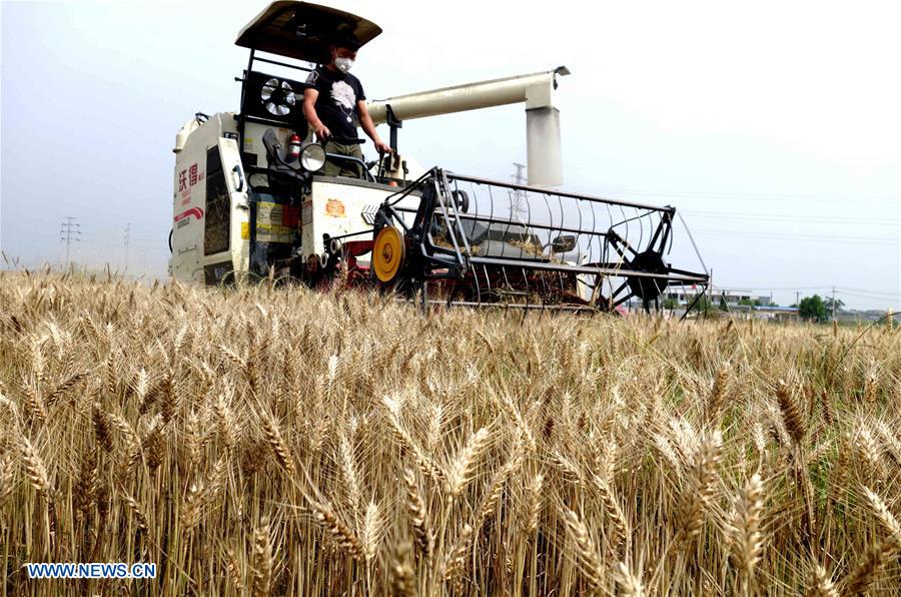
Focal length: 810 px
**Question:** I want to know how far the yellow pulley wheel near (387, 253) is from the camera. Use metres.
**Answer:** Depth: 4.76 meters.

**Question:** longest dimension the yellow pulley wheel near (387, 253)
Use metres.
**Answer:** I'd guess 0.33 meters.

